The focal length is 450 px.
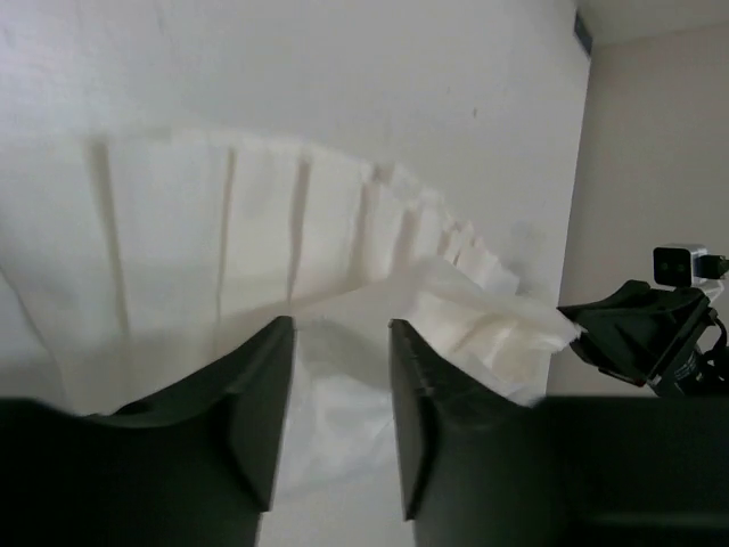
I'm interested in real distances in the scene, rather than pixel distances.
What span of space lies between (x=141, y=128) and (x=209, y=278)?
7.5cm

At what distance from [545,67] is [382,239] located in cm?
38.9

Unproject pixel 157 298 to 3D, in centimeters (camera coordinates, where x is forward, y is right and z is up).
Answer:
(20.4, -9.1, -0.9)

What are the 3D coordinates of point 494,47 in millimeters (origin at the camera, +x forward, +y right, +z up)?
(436, 137, 227)

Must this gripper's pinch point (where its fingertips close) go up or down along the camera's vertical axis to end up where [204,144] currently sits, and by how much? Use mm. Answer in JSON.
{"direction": "up", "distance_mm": 80}

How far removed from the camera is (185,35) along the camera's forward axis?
0.645 ft

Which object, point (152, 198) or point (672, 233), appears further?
point (672, 233)

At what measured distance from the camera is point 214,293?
0.23 meters

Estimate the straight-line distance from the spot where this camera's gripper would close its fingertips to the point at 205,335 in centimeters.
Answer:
10.5

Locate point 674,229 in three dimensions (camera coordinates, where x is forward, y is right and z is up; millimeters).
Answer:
(682, 492, 74)

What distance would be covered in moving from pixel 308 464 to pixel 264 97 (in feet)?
0.75

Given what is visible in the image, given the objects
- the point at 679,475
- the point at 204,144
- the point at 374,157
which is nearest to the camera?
the point at 679,475

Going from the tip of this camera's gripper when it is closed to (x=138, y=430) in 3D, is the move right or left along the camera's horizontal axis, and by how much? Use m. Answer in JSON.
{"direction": "left", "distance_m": 0.017}

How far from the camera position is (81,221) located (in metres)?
0.17

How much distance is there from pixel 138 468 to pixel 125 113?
0.17 meters

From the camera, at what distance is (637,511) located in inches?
1.14

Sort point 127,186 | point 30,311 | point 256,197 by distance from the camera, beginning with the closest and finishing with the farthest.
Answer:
1. point 30,311
2. point 127,186
3. point 256,197

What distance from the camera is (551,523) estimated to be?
0.03 meters

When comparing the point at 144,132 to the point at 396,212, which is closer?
the point at 144,132

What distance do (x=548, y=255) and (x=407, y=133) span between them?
1.391 feet

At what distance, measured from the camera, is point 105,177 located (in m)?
0.18

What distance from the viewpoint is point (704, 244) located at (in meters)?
0.66

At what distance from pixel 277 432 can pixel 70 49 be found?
15.8 centimetres

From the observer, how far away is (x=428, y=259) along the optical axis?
14.64 inches

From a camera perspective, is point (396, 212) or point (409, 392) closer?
point (409, 392)

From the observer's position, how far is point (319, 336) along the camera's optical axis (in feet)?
0.92

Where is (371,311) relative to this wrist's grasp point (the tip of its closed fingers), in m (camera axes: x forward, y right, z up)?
(0.151, 0.016, -0.006)
